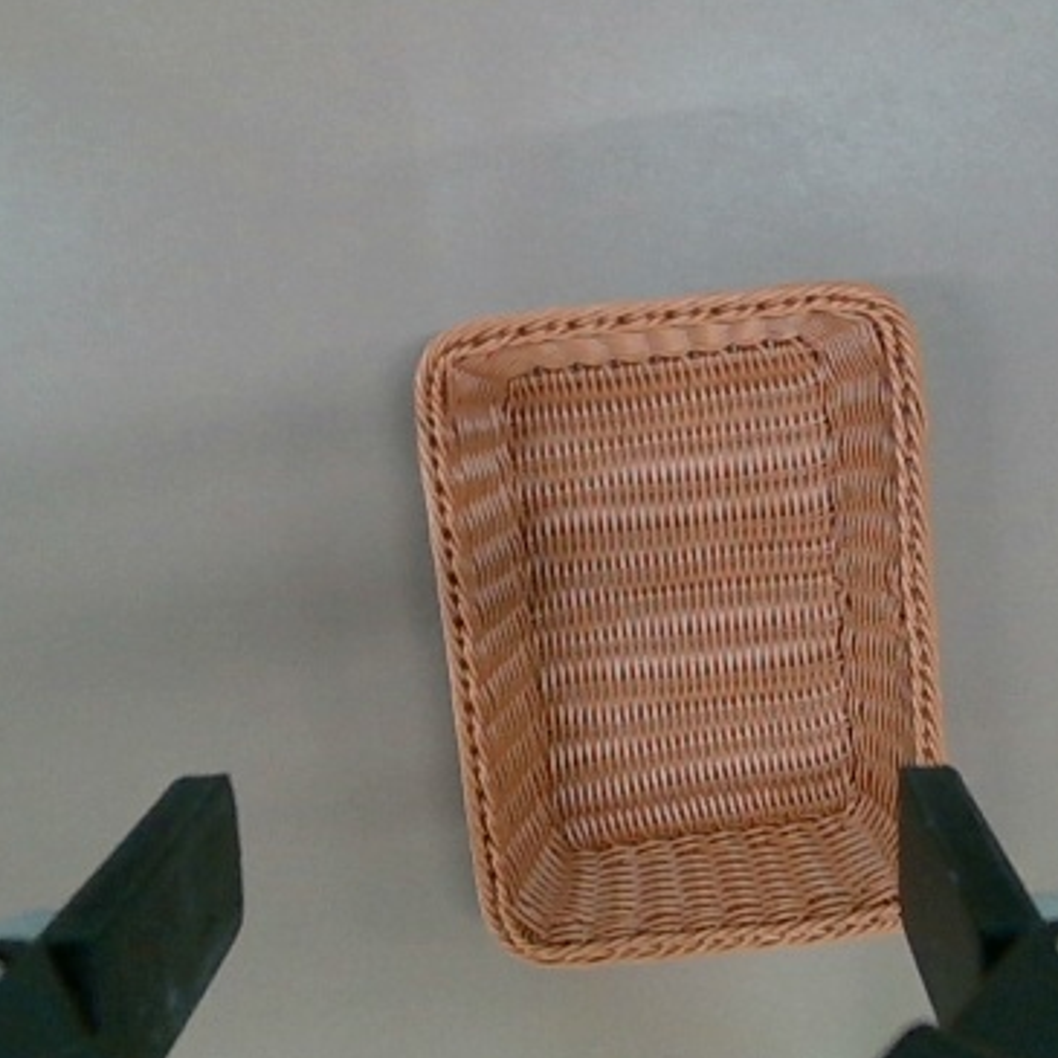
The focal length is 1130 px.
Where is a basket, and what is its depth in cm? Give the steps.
Position in the image: (679, 485)
Endpoints: (659, 303), (723, 949)
Size in the image = √((723 - 659)² + (949 - 303)²) = 649 px
Actual size ≈ 33.6 cm
Distance = focal length × actual size / size in the image = 1130 × 33.6 / 649 = 58.5 cm
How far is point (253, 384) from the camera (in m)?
0.602
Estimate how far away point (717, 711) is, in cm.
62.0
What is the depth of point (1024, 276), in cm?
59.2
